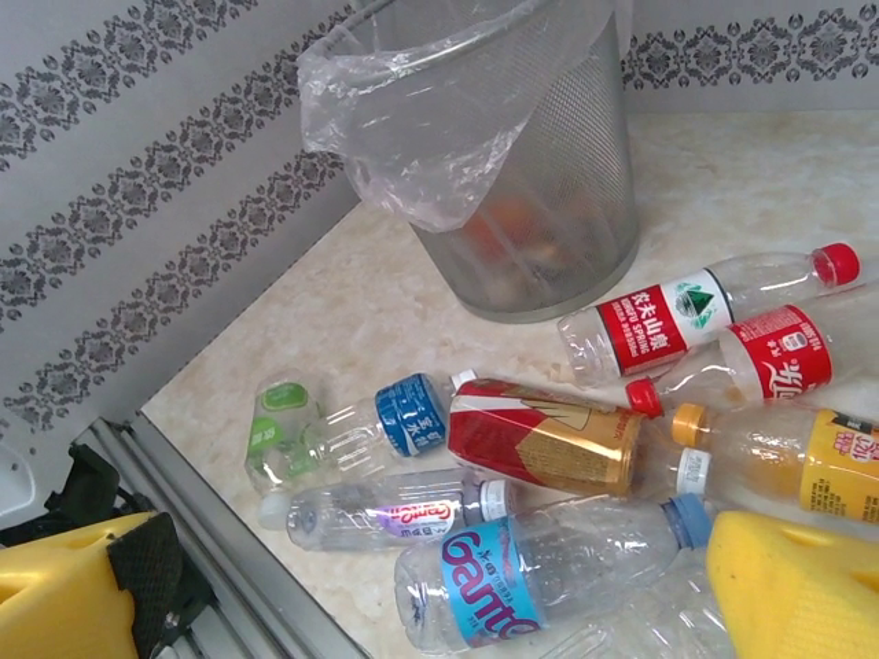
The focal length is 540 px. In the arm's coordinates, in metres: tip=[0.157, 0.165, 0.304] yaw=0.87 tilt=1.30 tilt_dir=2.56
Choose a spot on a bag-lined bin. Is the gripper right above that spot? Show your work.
Bag-lined bin: pixel (550, 165)
Going straight down, the gripper lands: below the picture
Offset right in the picture: about 0.041 m
Offset up in the picture: about 0.344 m
Picture right, in the arm's axes = (cos(yaw), sin(yaw)) = (cos(0.87), sin(0.87)) = (0.645, 0.764)
Picture up, in the arm's axes = (-sin(yaw), cos(yaw)) = (-0.764, 0.645)
Move = offset right * picture right + offset up * picture up = 0.041 * (0.645, 0.764) + 0.344 * (-0.764, 0.645) = (-0.236, 0.253) m
New position = tip + move = (0.157, 0.165) + (-0.236, 0.253) = (-0.079, 0.418) m
Distance to move = sqrt((-0.236)^2 + 0.253^2) = 0.346 m
Lined up (within 0.02 m)? 0.346 >= 0.02, so no
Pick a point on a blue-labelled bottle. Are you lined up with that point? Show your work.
Blue-labelled bottle: pixel (550, 570)
Going straight down, the gripper lands: below the picture
Offset right in the picture: about -0.030 m
Offset up in the picture: about 0.096 m
Picture right, in the arm's axes = (cos(yaw), sin(yaw)) = (cos(0.87), sin(0.87)) = (0.645, 0.764)
Picture up, in the arm's axes = (-sin(yaw), cos(yaw)) = (-0.764, 0.645)
Move = offset right * picture right + offset up * picture up = -0.030 * (0.645, 0.764) + 0.096 * (-0.764, 0.645) = (-0.093, 0.039) m
New position = tip + move = (0.157, 0.165) + (-0.093, 0.039) = (0.064, 0.204) m
Distance to move = sqrt((-0.093)^2 + 0.039^2) = 0.101 m
Lined up (within 0.02 m)? 0.101 >= 0.02, so no
